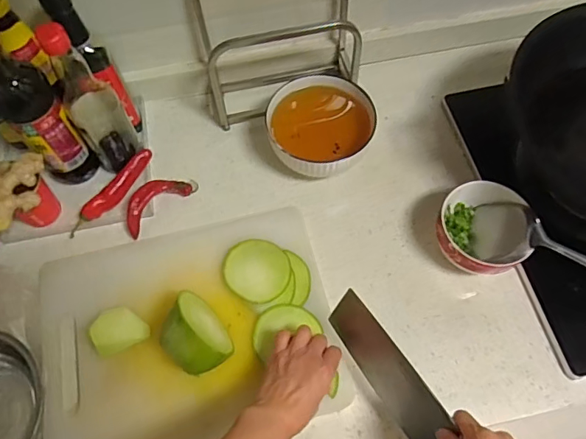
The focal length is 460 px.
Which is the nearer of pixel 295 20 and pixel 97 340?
pixel 97 340

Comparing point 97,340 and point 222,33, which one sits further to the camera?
point 222,33

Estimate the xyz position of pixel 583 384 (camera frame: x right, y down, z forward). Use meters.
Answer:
(0.361, 0.205, 0.572)

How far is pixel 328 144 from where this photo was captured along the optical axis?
699 mm

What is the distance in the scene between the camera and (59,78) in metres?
0.588

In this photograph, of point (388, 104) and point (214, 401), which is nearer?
point (214, 401)

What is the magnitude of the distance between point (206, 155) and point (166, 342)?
0.316 m

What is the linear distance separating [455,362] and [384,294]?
12.2cm

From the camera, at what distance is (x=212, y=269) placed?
0.643m

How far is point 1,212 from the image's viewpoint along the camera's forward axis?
0.573 meters

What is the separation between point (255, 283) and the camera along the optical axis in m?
0.599

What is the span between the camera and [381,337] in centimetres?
49.2

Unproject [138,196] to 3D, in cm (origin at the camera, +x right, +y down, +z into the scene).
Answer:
(-22.0, -3.3, 65.4)

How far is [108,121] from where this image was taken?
639 mm

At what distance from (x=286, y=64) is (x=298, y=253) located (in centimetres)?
33.5

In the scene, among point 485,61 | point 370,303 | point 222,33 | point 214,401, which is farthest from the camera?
point 485,61

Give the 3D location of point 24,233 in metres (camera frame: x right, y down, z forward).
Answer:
(-0.397, 0.021, 0.681)

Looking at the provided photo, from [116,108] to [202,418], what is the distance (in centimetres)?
42.1

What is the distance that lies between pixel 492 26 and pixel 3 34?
710mm

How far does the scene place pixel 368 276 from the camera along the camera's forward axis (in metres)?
0.633

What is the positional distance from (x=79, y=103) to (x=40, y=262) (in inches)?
8.93

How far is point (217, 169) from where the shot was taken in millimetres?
717

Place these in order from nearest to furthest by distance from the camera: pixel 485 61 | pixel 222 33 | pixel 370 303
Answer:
pixel 370 303 < pixel 222 33 < pixel 485 61
